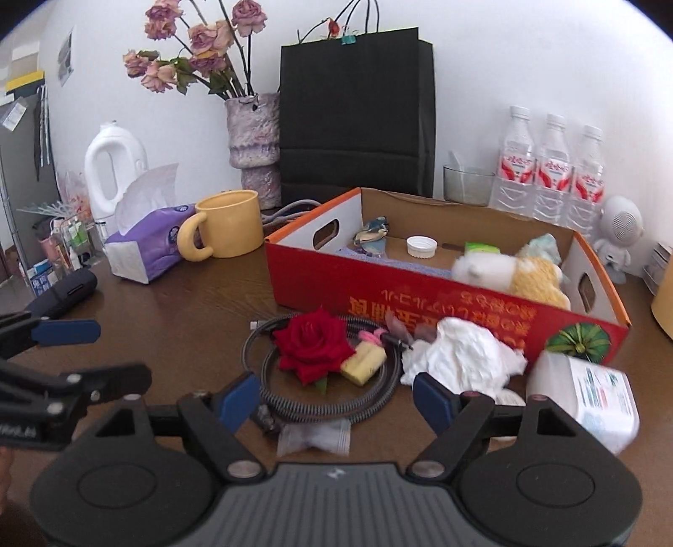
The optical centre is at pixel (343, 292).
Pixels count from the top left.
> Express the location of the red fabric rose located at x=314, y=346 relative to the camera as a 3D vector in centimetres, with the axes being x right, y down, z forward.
[-1.7, 3.1, 22.2]
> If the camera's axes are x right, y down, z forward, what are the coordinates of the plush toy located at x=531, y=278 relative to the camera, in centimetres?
[18.2, -2.3, 25.3]
